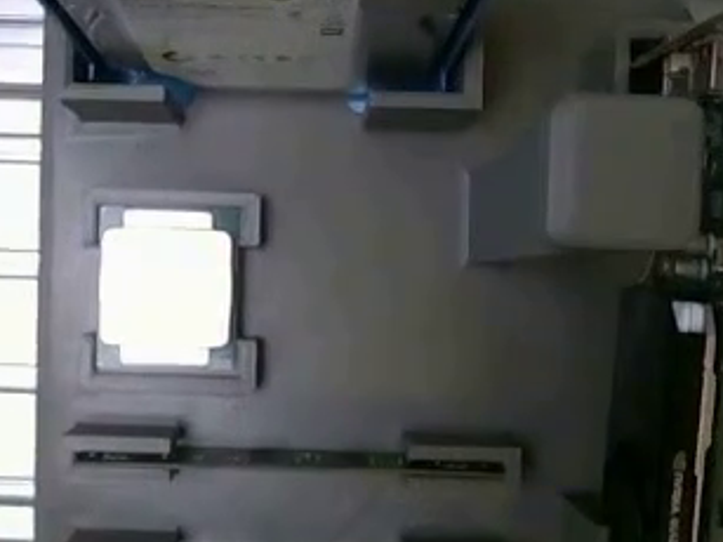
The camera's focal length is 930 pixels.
In the real scene, the surface at (382, 529) and the surface at (90, 60) are separated by 17.7 cm, point to point.
Going straight from the surface at (95, 5) to the surface at (149, 121) covers 8.4 cm.
From the surface at (81, 331) to the surface at (368, 95) it is 12.3 cm.
Of the surface at (368, 95) and the surface at (95, 5), nearest the camera position is the surface at (95, 5).
Measured from the camera, the surface at (149, 121) is 30.5 cm away.
